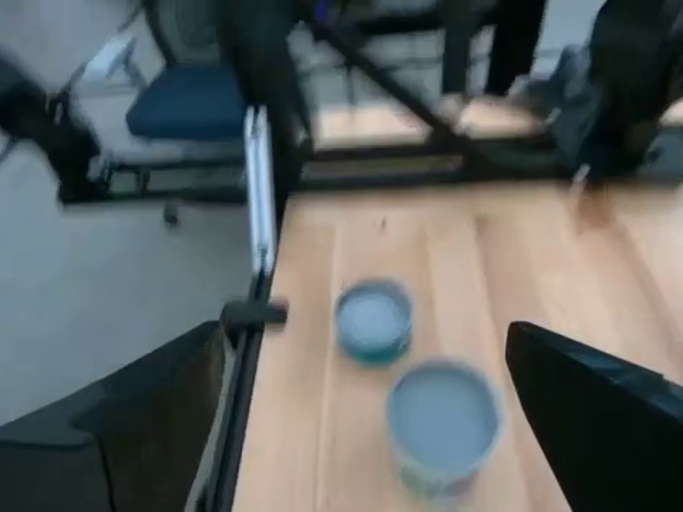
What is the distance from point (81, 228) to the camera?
1831mm

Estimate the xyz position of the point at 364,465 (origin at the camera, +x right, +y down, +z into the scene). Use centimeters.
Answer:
(1.6, 14.6, 32.1)

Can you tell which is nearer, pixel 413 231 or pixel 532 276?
pixel 532 276

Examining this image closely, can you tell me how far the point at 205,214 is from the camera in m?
1.80

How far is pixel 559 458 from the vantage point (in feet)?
0.29

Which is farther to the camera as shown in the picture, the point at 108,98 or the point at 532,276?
the point at 108,98

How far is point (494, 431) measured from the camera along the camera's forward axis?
0.25 meters

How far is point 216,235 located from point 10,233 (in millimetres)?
901

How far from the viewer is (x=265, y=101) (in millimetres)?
443

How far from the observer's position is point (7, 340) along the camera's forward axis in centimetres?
147.2

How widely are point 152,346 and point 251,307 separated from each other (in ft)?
3.71

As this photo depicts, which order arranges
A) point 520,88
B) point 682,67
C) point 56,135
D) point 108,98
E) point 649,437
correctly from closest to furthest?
point 649,437 < point 682,67 < point 56,135 < point 520,88 < point 108,98

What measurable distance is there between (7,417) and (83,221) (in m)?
0.84

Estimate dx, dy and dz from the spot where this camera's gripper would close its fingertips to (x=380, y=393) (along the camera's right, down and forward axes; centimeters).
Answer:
(2.2, 8.6, 24.7)

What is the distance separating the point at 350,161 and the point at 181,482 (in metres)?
0.49

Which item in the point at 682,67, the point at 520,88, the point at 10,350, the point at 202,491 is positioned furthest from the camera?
the point at 10,350

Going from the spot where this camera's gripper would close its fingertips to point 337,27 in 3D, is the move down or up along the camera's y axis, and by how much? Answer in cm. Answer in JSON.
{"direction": "up", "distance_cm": 21.6}

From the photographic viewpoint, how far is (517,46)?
722mm

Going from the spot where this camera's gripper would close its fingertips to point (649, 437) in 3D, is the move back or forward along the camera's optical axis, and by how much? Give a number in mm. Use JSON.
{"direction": "back", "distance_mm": 42}

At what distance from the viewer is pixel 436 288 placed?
1.378ft

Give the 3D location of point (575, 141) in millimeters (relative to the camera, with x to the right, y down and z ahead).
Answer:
(247, -121, 494)

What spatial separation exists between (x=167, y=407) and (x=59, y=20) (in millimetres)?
4359

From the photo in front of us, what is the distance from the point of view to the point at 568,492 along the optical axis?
0.283ft

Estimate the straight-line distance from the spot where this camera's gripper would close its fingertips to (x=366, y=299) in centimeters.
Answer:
27.3

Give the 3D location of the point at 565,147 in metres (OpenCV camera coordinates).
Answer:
(0.237, -0.115, 0.494)

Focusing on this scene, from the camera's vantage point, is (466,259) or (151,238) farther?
(151,238)

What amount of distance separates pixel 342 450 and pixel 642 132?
1.351 feet
